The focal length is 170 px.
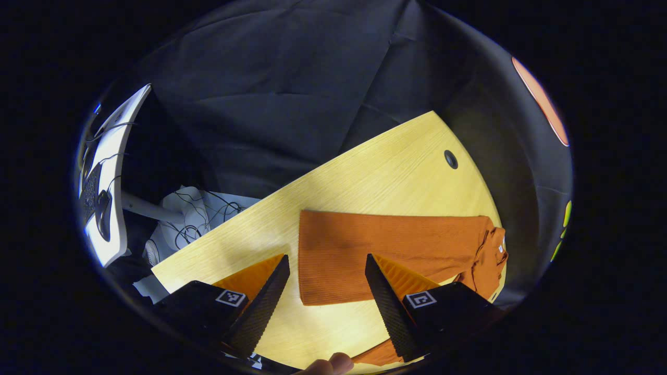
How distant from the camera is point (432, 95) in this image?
1.128ft

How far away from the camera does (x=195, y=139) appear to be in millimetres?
555

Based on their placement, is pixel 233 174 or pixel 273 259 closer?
pixel 273 259

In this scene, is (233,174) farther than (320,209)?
Yes

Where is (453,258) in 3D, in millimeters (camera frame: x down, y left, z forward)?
(143, -232, 229)

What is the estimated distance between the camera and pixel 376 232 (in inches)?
8.15

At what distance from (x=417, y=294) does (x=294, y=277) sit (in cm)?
14.1

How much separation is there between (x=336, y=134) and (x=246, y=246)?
0.65m

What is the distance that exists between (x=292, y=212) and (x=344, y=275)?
10.8 cm

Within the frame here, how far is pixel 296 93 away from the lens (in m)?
0.45

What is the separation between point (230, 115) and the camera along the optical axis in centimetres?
48.2

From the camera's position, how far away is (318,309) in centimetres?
15.7

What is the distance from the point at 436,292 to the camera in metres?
0.06

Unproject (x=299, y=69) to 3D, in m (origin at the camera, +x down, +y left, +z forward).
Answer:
(-0.395, 0.092, 0.343)

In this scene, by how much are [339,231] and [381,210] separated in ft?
0.23

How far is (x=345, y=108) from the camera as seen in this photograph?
1.742 ft

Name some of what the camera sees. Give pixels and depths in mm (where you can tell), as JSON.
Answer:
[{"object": "white desk", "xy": [117, 160]}, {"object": "collar", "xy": [492, 250]}, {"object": "outstretched sleeve", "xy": [385, 245], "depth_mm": 204}]
